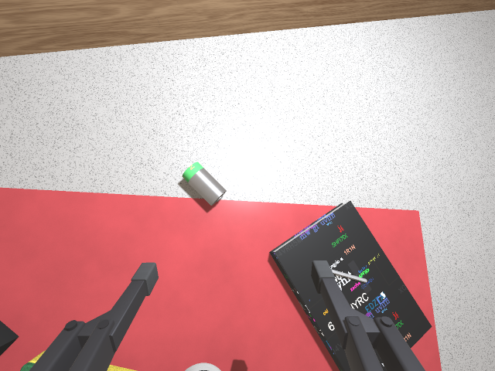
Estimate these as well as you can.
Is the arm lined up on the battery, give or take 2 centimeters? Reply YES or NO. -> NO.
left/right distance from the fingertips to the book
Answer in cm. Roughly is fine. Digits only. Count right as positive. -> +14
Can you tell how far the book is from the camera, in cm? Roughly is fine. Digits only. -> 29
